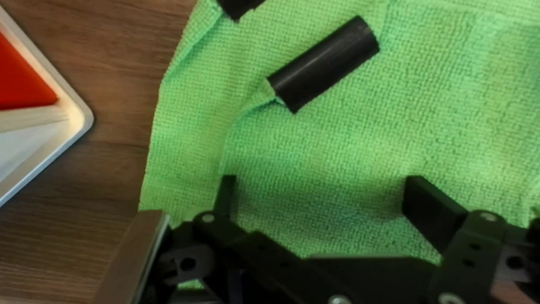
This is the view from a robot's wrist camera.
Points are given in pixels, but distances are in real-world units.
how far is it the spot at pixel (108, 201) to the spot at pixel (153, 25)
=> The Euclidean distance from the spot at pixel (108, 201) to the spot at pixel (153, 25) measures 3.8 inches.
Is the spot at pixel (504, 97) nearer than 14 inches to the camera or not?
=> yes
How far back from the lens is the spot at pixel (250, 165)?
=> The spot at pixel (250, 165) lies at roughly 6.2 inches from the camera.
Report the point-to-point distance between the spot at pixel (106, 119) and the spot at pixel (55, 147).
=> The Euclidean distance from the spot at pixel (106, 119) to the spot at pixel (55, 147) measures 1.1 inches.
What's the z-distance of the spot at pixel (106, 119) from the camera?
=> The estimated depth of the spot at pixel (106, 119) from the camera is 6.4 inches.
